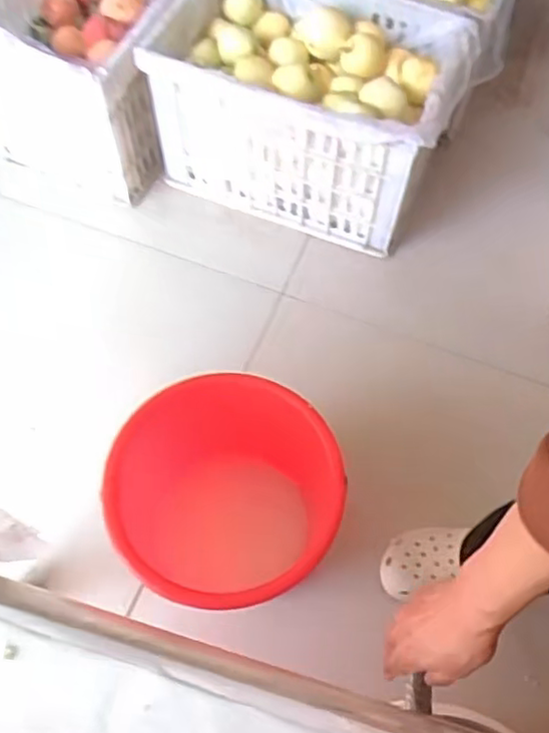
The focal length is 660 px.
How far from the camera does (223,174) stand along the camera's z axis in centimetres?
127.1

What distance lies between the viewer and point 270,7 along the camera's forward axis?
4.078 ft

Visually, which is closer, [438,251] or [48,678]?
[48,678]

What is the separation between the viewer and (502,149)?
1.40 metres

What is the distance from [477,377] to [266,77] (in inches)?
25.98

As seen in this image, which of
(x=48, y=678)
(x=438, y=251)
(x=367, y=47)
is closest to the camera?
(x=48, y=678)

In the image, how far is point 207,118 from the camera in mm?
1169

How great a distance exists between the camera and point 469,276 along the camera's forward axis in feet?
4.43

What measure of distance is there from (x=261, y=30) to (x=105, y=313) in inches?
24.30

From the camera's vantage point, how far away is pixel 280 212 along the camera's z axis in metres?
1.30

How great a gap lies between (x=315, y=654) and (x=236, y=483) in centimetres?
31.6

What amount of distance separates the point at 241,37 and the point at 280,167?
0.844 feet

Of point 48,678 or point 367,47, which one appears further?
point 367,47

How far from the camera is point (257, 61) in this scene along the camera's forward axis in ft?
3.87

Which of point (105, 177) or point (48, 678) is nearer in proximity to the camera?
point (48, 678)

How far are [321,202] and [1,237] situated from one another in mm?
634

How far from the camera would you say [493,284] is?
1.37 metres

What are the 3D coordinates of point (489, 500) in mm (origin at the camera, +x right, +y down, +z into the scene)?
(440, 275, 1321)

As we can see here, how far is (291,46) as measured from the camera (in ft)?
3.96

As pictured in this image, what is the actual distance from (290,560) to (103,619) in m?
0.58

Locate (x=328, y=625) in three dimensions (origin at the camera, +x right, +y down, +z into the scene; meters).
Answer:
(0.091, 0.436, 1.088)

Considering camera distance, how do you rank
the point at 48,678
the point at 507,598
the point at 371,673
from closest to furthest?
the point at 507,598
the point at 48,678
the point at 371,673

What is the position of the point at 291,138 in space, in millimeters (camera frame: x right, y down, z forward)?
(29, -380, 1123)
